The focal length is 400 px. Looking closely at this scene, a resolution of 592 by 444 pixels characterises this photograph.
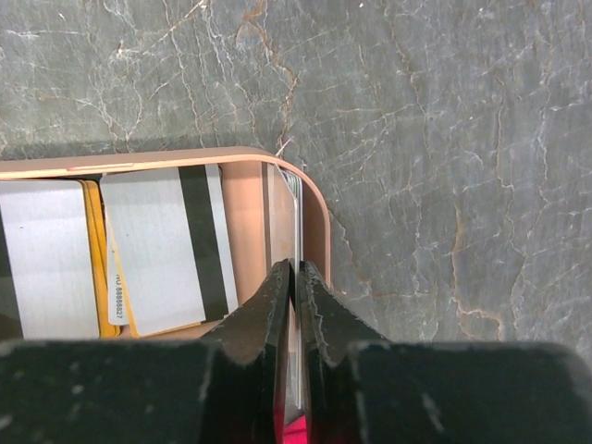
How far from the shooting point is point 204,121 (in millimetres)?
204

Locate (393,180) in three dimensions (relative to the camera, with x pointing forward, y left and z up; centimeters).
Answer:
(23.8, -5.8, 2.4)

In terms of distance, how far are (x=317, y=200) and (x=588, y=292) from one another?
248 millimetres

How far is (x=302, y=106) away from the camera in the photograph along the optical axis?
21.3 centimetres

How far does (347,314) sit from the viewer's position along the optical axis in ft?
0.31

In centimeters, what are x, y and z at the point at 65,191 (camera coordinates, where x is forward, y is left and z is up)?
(18.7, 10.8, 1.4)

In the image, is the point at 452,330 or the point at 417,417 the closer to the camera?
the point at 417,417

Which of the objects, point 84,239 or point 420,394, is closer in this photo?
point 420,394

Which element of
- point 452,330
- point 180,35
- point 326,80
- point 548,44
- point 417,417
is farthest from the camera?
point 452,330

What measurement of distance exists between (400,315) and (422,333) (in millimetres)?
25

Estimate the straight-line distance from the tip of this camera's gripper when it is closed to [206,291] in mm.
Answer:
84

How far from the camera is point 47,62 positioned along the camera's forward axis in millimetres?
181

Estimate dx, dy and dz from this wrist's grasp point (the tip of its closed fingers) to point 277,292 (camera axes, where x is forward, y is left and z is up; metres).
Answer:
(-0.041, 0.004, -0.002)

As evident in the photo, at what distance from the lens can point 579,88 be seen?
0.815 feet

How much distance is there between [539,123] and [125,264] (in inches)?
10.15

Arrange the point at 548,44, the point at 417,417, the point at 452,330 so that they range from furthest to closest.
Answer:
the point at 452,330, the point at 548,44, the point at 417,417

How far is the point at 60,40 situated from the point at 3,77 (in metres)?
0.03

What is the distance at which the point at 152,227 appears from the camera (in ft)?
0.65

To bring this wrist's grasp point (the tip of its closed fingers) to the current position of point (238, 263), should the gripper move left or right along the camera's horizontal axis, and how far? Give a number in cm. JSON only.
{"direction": "left", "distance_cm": 3.1}

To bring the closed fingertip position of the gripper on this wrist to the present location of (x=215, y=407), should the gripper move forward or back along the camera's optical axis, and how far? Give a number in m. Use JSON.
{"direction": "back", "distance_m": 0.118}

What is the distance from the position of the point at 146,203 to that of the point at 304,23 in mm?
119

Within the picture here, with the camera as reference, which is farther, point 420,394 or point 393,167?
point 393,167

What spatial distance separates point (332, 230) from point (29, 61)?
0.17 m

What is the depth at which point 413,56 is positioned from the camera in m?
0.22

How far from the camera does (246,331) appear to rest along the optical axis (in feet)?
0.27

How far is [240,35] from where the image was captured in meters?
0.20

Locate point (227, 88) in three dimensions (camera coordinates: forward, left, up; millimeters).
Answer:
(202, 35, 67)
